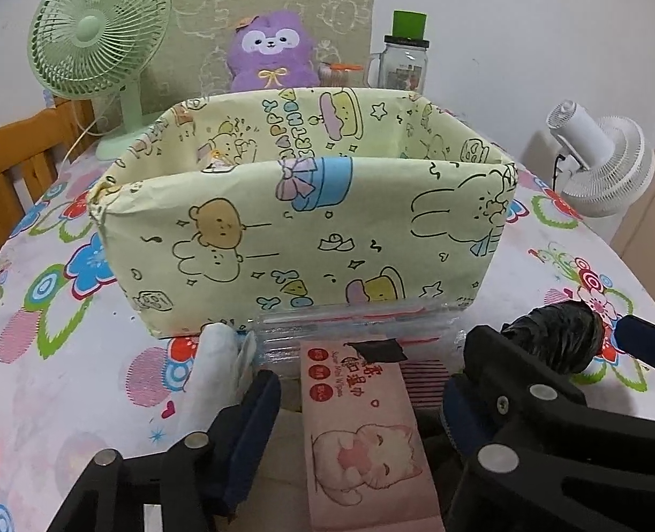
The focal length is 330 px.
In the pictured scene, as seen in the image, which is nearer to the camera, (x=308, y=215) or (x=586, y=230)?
(x=308, y=215)

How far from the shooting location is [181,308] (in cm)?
15.1

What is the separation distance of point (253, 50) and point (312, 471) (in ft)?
1.733

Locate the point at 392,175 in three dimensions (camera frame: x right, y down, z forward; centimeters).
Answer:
(2.4, -3.5, 12.0)

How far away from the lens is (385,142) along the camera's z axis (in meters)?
0.254

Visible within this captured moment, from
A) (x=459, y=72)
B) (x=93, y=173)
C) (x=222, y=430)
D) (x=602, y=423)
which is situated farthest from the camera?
(x=459, y=72)

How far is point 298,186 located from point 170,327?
107 mm

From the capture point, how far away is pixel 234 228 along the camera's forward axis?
12.4 cm

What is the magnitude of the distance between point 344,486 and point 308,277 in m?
0.091

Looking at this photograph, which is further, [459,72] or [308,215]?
[459,72]

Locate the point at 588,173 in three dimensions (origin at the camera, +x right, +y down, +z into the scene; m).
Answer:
(0.572, -0.224, 0.543)

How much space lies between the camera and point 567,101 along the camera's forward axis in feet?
1.666

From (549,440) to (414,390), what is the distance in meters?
0.105

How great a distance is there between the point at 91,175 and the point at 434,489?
0.506 m

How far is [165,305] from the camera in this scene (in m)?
0.147

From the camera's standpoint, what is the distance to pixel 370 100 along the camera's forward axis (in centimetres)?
23.3

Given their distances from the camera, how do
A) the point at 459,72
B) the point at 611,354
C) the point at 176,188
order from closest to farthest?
the point at 176,188 < the point at 611,354 < the point at 459,72

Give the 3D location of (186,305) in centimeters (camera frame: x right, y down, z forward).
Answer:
(-6.9, 1.8, 15.0)

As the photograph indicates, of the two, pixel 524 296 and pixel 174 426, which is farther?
pixel 524 296

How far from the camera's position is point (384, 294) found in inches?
6.55

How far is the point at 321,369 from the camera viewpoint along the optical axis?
4.86 inches

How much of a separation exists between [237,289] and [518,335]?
129 millimetres

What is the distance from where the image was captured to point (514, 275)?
21.5 centimetres
